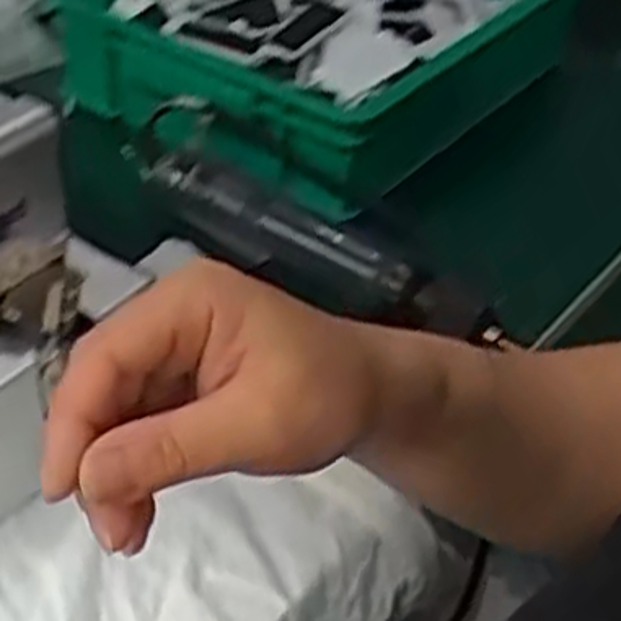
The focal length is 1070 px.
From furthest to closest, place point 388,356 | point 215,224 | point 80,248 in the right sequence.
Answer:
point 215,224 → point 80,248 → point 388,356

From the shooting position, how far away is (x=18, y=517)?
0.476 meters

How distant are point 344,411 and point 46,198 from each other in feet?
0.727

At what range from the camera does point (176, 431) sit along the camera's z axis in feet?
1.006

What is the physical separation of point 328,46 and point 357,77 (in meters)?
0.038

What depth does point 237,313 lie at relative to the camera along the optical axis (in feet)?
1.071

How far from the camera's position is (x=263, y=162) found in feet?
2.162

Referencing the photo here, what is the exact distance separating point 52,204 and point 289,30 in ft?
1.039

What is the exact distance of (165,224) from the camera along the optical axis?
61.9 cm

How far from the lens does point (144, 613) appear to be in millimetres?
438

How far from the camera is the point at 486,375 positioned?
40.7 cm

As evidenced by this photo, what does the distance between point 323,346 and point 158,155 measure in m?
0.366

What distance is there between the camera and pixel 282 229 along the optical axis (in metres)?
0.636

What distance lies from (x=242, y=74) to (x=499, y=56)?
17.7 centimetres

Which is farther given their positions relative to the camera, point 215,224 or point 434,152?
point 434,152

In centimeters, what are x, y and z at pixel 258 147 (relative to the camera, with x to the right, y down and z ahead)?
(-3.2, -9.9, 66.4)

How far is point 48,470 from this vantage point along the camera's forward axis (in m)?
0.294

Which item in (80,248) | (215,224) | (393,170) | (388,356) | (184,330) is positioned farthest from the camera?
(393,170)

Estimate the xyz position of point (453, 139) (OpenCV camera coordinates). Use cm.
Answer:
(9.7, -11.6, 75.4)

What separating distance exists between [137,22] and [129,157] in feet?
0.408

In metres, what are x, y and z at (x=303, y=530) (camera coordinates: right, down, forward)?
(-0.003, 0.098, 0.473)

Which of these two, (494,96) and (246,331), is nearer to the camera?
(246,331)

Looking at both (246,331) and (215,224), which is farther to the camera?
(215,224)
